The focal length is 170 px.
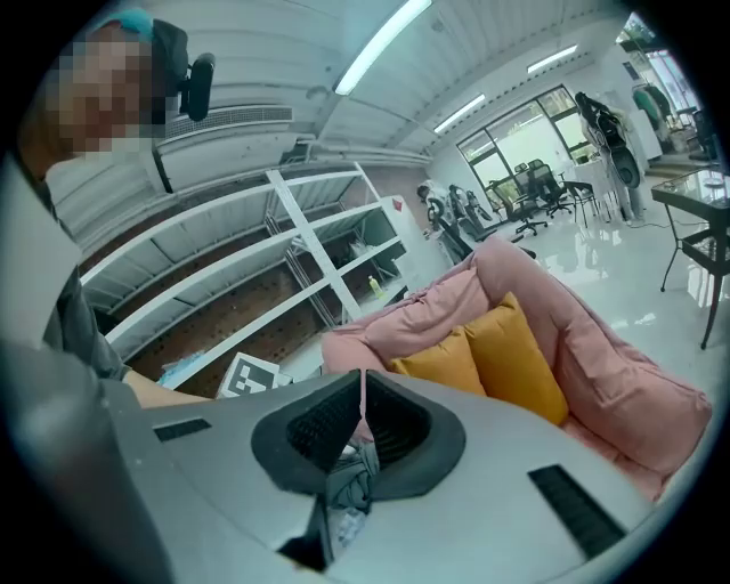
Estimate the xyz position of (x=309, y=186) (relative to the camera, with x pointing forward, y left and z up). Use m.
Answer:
(1.483, 0.537, 0.995)

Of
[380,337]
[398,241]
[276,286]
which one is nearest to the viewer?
[380,337]

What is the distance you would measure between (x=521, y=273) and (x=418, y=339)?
334 mm

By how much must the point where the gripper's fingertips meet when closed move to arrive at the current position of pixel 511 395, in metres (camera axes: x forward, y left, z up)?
(0.165, -0.325, -0.178)

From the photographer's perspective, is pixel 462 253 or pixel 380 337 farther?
pixel 462 253

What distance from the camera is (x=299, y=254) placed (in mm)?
1834

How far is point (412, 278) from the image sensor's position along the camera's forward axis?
1582mm

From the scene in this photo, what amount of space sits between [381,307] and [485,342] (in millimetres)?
1123

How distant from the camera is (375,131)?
2.504 meters

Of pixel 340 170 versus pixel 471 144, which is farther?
pixel 471 144

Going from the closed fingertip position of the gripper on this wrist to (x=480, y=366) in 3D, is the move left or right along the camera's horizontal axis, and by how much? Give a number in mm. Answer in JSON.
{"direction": "right", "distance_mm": 261}

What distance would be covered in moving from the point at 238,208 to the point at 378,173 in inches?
114.99

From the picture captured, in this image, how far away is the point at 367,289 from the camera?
226.1 cm

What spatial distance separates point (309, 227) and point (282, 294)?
799 millimetres

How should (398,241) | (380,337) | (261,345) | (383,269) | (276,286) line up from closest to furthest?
(380,337) → (261,345) → (276,286) → (398,241) → (383,269)

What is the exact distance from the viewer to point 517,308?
32.0cm

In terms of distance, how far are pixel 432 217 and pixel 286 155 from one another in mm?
1904

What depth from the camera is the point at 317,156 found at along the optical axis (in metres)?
1.958

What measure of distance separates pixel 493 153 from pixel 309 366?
605.6 cm

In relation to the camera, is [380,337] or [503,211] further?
[503,211]

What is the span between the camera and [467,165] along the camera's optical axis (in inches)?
147.96

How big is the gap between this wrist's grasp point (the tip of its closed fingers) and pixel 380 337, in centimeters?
36.5

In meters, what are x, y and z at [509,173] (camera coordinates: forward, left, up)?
(3.241, -3.808, 3.050)

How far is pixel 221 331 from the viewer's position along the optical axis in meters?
1.284

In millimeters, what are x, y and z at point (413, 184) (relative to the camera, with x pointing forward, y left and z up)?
(3847, -1208, 2632)

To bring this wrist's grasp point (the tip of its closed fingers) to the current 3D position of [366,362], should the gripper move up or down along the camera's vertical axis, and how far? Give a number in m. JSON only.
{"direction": "down", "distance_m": 0.139}

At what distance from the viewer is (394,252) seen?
2.099 metres
